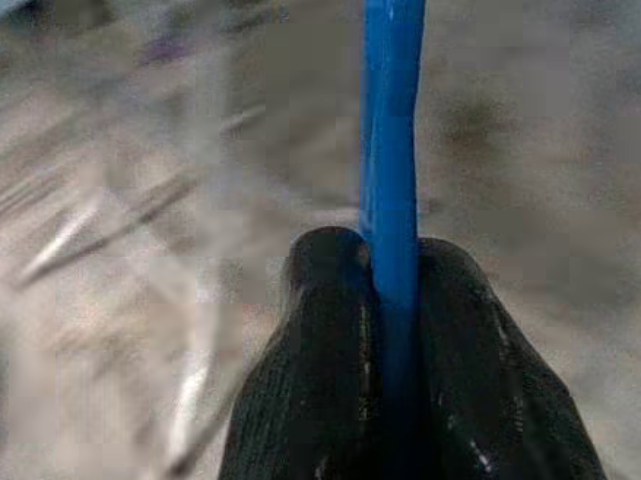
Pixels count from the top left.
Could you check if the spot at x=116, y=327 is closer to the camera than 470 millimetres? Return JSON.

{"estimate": false}

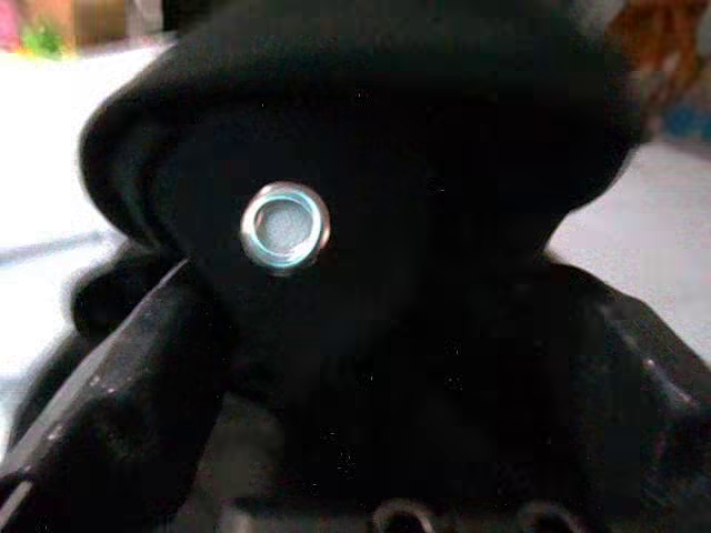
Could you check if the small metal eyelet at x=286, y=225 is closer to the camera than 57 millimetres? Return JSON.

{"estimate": false}

